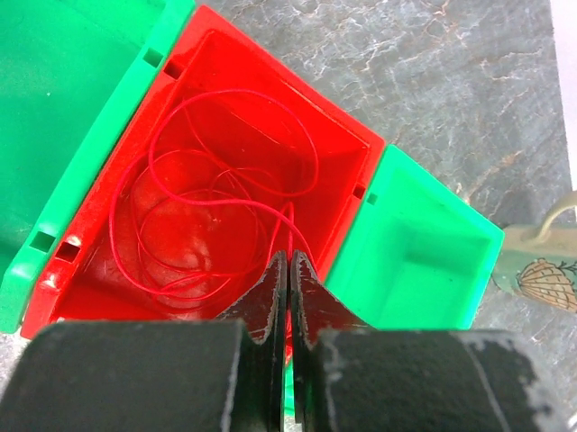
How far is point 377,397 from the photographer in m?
0.030

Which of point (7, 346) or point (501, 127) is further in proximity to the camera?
point (501, 127)

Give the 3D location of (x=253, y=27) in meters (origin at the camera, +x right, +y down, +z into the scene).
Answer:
(-0.028, -0.136, 0.250)

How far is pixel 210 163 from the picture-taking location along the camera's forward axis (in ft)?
0.780

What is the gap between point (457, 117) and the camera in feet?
1.097

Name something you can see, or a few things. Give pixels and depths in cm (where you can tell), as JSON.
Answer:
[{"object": "red bin", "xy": [357, 157], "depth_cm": 20.4}, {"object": "red cable", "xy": [206, 225]}]

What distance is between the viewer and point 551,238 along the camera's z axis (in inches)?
12.20

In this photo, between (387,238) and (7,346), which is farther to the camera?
(387,238)

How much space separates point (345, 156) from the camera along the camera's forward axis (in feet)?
0.704

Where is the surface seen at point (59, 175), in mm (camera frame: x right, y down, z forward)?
(-137, -25, 204)

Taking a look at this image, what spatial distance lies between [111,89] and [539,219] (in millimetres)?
434

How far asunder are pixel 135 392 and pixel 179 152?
0.215 metres

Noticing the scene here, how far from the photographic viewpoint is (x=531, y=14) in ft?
1.225

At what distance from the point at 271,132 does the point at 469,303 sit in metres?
0.178

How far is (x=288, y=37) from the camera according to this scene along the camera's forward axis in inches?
10.26

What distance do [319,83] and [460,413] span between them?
0.272 meters

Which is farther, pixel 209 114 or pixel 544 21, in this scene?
pixel 544 21

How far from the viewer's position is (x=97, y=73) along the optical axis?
209 millimetres
